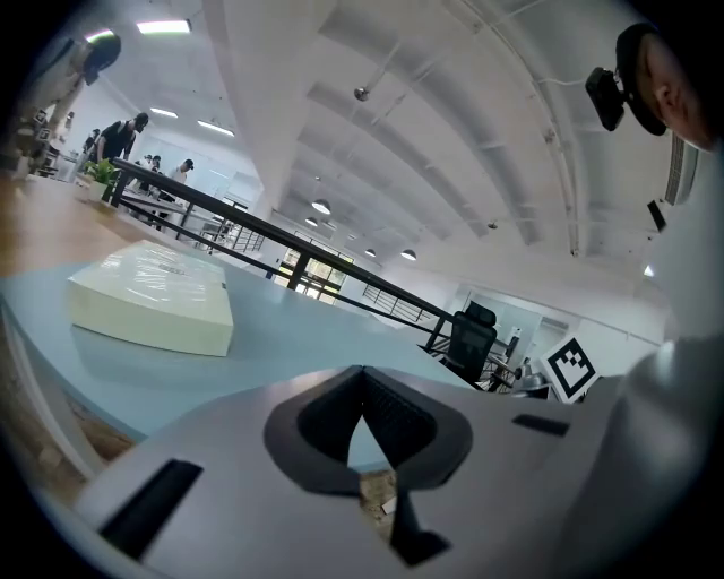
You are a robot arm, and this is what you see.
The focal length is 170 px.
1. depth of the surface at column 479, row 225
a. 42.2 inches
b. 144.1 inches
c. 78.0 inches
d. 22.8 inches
b
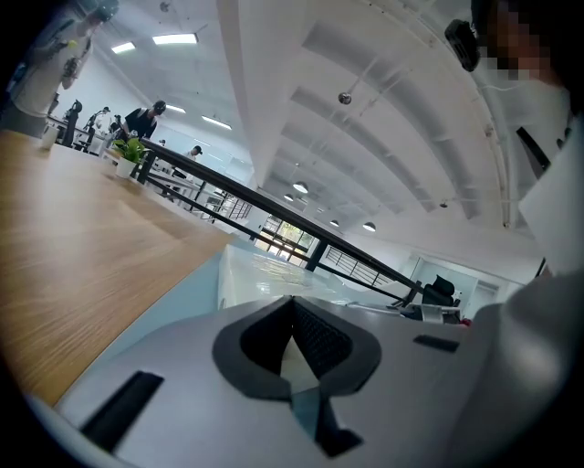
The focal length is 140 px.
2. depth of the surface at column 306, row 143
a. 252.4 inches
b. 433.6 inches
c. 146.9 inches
c
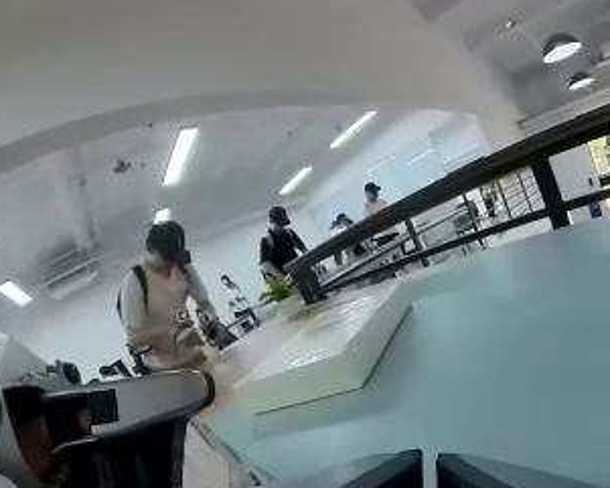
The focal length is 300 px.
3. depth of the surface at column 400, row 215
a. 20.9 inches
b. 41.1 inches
b
